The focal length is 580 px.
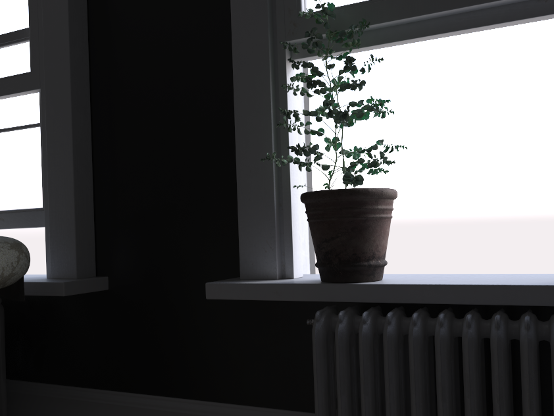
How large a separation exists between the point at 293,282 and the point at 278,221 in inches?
12.5

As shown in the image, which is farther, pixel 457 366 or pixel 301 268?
pixel 301 268

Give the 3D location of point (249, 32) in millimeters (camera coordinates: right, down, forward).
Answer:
(-118, -741, 2497)

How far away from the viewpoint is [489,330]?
189 centimetres

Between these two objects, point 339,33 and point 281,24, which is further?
point 281,24

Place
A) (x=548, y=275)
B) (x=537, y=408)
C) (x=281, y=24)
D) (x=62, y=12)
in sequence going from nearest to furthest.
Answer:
(x=537, y=408) < (x=548, y=275) < (x=281, y=24) < (x=62, y=12)

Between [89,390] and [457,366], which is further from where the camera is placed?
[89,390]

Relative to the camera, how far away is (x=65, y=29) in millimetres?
2962

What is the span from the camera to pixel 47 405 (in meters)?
3.13

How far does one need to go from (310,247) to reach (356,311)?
0.70 metres

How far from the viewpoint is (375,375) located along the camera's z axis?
2075 millimetres

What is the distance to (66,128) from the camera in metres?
2.95

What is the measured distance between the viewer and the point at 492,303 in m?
1.89

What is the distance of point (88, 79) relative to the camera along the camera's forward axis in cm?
305

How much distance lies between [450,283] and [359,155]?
0.70 m

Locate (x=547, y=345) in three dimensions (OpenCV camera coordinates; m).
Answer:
(0.98, 0.50, 2.09)

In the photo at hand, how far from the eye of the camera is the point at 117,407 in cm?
292

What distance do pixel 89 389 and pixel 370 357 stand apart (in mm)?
1718

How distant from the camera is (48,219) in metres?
3.03

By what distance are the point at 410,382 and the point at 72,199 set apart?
6.18 feet

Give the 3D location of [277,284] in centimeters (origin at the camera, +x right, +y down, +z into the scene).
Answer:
(0, 29, 224)

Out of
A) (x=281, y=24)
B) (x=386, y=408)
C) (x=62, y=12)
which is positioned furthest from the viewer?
(x=62, y=12)

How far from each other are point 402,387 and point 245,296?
0.68 meters
